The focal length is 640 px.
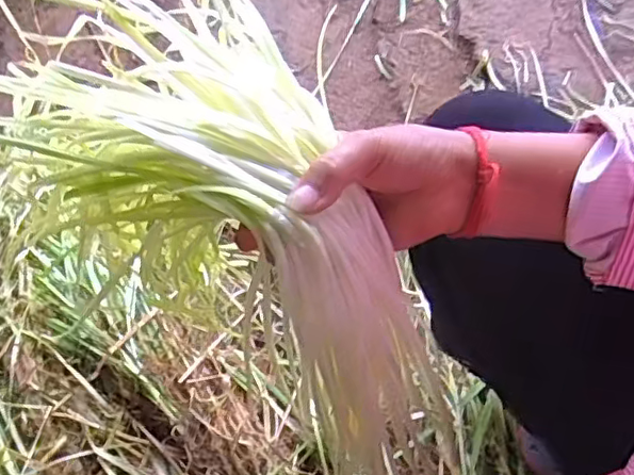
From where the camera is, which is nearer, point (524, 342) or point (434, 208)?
point (434, 208)

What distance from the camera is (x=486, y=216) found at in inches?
14.78

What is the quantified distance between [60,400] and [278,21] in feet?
2.10

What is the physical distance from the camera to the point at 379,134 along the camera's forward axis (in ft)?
1.15

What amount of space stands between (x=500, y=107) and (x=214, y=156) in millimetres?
265

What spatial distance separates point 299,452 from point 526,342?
277 millimetres

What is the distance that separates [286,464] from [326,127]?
418 millimetres

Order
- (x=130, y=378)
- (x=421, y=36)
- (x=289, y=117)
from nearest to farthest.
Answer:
(x=289, y=117)
(x=130, y=378)
(x=421, y=36)

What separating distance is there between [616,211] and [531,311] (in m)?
0.17

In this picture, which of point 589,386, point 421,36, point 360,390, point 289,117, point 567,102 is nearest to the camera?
point 289,117

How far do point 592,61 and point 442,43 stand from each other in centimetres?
20.1

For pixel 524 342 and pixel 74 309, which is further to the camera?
pixel 74 309

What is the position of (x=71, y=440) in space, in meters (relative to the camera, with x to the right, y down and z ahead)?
(-0.270, 0.223, 0.667)

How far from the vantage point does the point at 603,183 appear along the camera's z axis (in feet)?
1.16

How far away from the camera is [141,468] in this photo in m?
0.67

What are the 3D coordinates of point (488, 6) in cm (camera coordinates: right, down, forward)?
(24.2, -32.6, 96.1)

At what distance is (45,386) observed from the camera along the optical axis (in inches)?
26.95

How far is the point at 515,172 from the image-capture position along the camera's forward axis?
0.37 m

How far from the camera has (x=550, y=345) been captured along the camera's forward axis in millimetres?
519

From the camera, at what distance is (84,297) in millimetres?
724

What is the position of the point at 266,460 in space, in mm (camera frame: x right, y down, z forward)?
(-53, 235, 651)

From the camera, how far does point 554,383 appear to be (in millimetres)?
522

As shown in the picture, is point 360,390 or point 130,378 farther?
point 130,378
